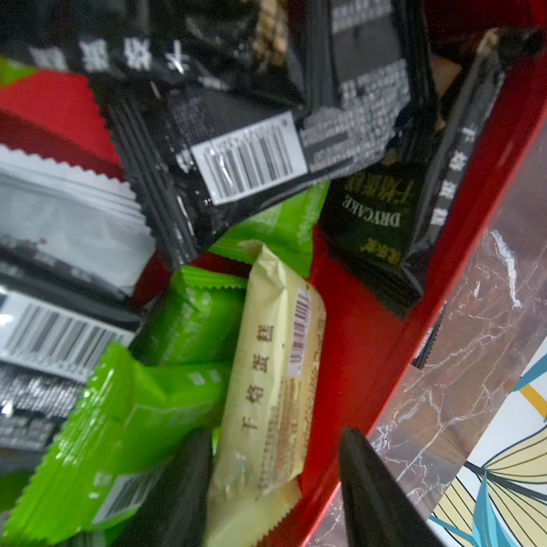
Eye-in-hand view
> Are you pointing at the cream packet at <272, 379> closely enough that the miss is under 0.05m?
yes
